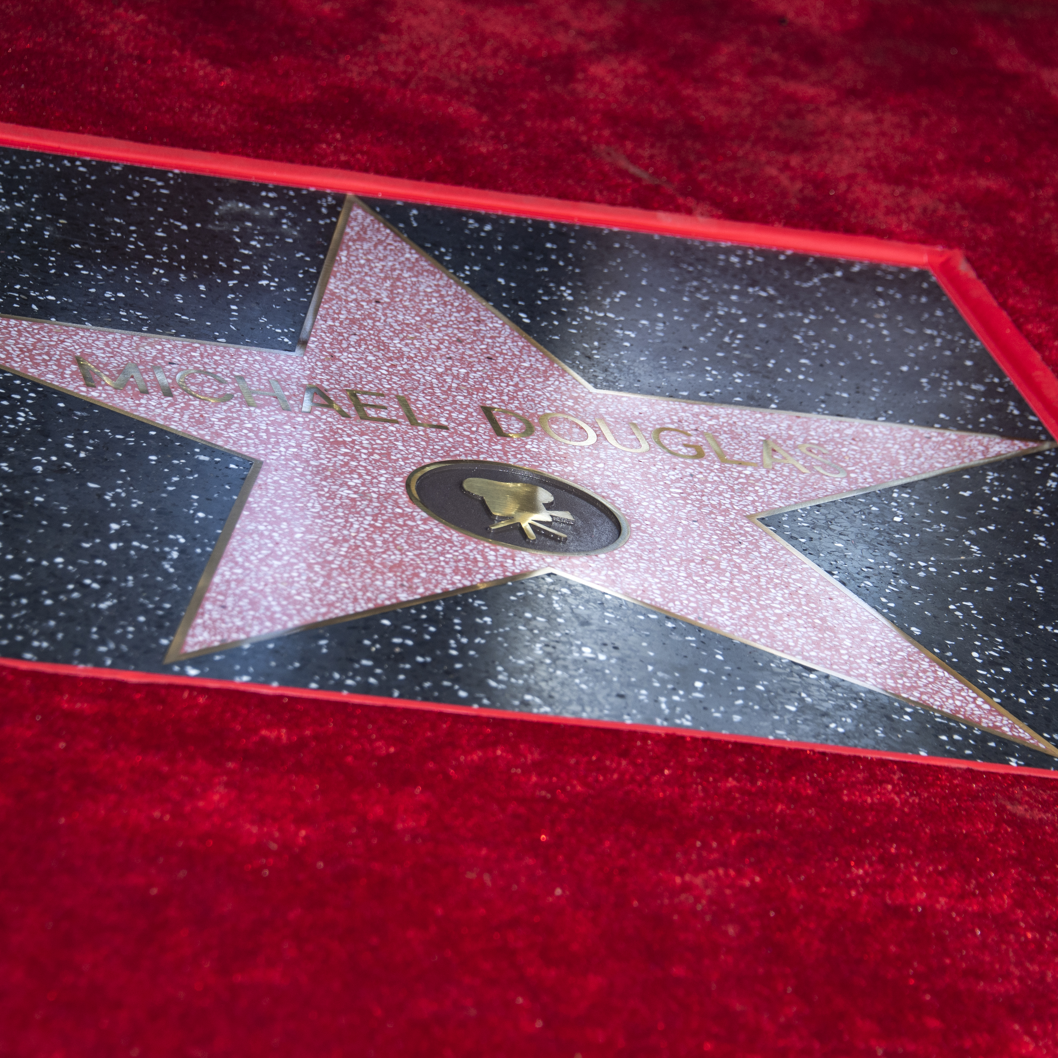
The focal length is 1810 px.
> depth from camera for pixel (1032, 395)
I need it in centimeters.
About 131.9 centimeters.
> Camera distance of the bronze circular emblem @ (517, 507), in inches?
About 42.8 inches.
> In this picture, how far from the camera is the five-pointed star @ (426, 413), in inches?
About 45.2 inches.
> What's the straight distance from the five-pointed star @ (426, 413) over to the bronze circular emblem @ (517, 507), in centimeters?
About 10.4 centimeters.
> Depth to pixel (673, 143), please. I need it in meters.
About 1.545 meters.
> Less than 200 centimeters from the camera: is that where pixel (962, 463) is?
Yes.
